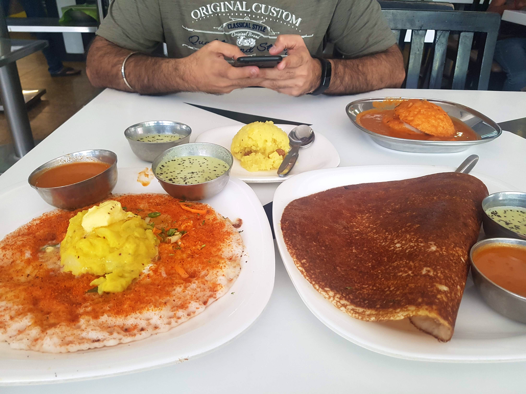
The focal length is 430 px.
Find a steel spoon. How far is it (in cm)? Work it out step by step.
Location: (295, 144)
Edge pixels: (280, 176), (307, 125)
Span in pixels = sqrt((307 - 280)^2 + (176 - 125)^2) = 58 px
True span: about 7.5 cm
Distance from the camera = focal length * true span / span in pixels = 430 * 7.5 / 58 = 55.6 cm
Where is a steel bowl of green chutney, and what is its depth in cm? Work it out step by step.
Location: (193, 169)
Edge pixels: (153, 174), (231, 165)
Span in pixels = sqrt((231 - 153)^2 + (174 - 165)^2) = 79 px
True span: about 8.6 cm
Distance from the camera = focal length * true span / span in pixels = 430 * 8.6 / 79 = 46.8 cm
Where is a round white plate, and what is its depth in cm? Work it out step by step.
Location: (303, 164)
Edge pixels: (195, 141), (338, 161)
Span in pixels = sqrt((338 - 195)^2 + (161 - 141)^2) = 144 px
True span: about 18.2 cm
Distance from the camera = focal length * true span / span in pixels = 430 * 18.2 / 144 = 54.3 cm
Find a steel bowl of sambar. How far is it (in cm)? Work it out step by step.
Location: (75, 178)
Edge pixels: (31, 187), (116, 168)
Span in pixels = sqrt((116 - 31)^2 + (187 - 168)^2) = 87 px
True span: about 8.9 cm
Distance from the camera = focal length * true span / span in pixels = 430 * 8.9 / 87 = 44.0 cm
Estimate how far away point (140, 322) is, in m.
0.33
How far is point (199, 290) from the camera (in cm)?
35.5
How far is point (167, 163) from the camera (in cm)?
48.2
